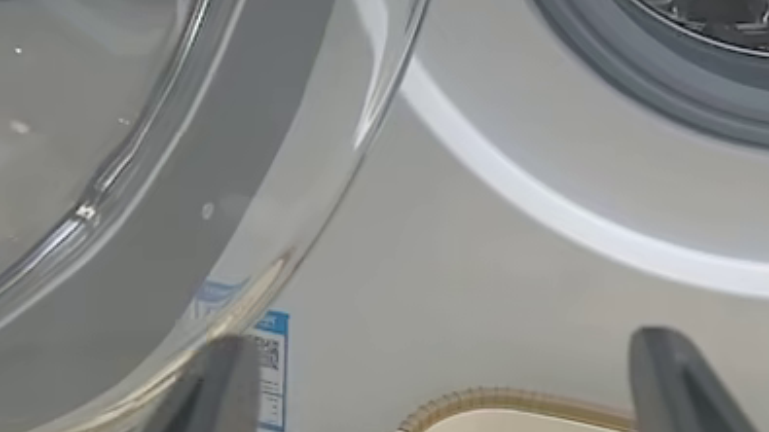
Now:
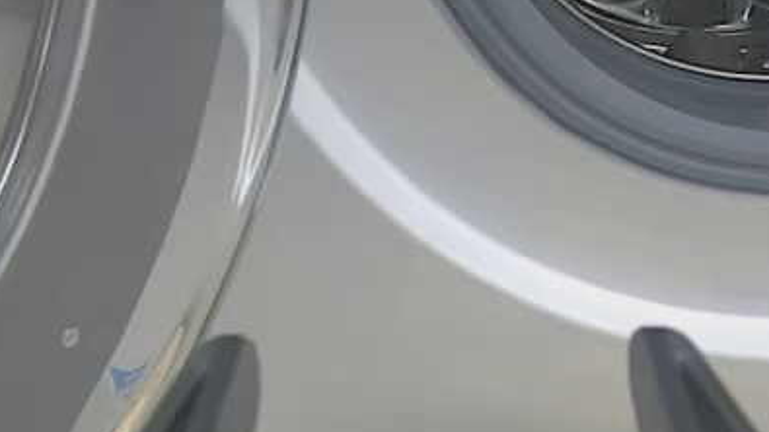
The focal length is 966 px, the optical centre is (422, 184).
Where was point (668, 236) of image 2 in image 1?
[694, 186]
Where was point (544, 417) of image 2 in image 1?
[573, 347]
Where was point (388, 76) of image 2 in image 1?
[462, 31]
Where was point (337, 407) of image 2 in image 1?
[389, 331]
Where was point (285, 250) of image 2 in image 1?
[359, 180]
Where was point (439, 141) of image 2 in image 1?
[500, 90]
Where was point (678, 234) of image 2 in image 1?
[702, 185]
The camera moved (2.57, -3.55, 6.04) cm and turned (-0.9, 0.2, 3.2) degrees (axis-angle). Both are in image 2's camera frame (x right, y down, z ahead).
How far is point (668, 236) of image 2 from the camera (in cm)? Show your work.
In image 1: (694, 186)
Lens distortion: small
Corrected for the turn = (694, 186) rotated by (0.9, -0.2, -3.2) degrees = (690, 156)
Shift in y = 156 - 236 = -80 px
Pixels from centre = 156 - 184 = -28 px
Depth = (focal length * move down - pixels from centre * move ahead) / shift = (966 * (-3.55) - (-28) * 6.04) / (-80) = (-3429.3 - (-169.12)) / (-80) = -3260.18 / (-80) = 40.8 cm
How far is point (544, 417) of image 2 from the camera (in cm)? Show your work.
In image 1: (573, 347)
Lens distortion: small
Corrected for the turn = (573, 347) rotated by (0.9, -0.2, -3.2) degrees = (578, 323)
Shift in y = 323 - 417 = -94 px
Pixels from centre = 323 - 184 = 139 px
Depth = (focal length * move down - pixels from centre * move ahead) / shift = (966 * (-3.55) - 139 * 6.04) / (-94) = (-3429.3 - 839.56) / (-94) = -4268.86 / (-94) = 45.4 cm
